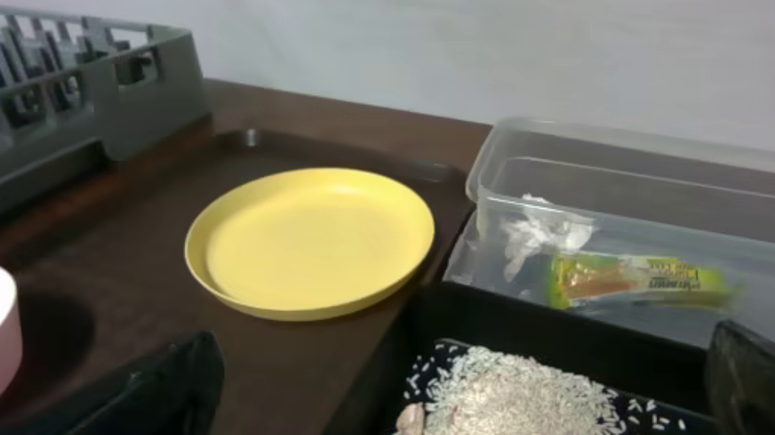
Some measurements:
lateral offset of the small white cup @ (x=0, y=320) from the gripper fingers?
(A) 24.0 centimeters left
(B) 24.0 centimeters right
A

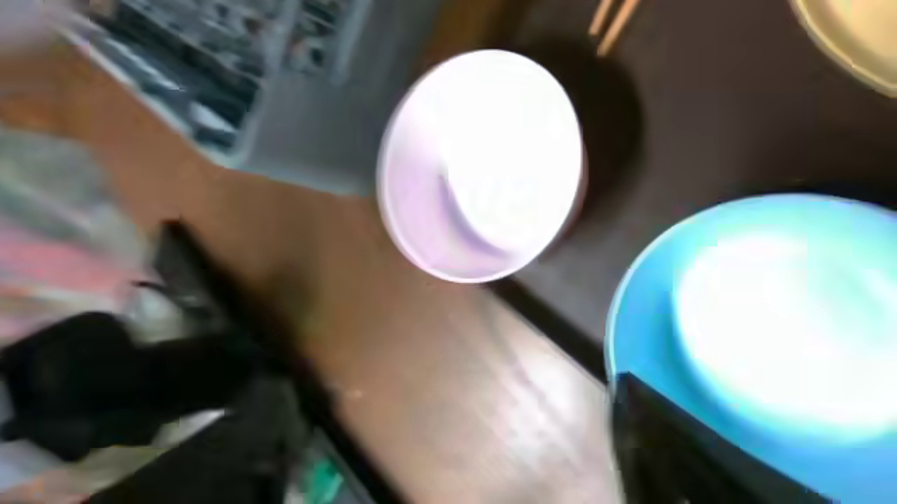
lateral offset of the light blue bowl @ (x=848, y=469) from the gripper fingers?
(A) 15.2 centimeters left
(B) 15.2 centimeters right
B

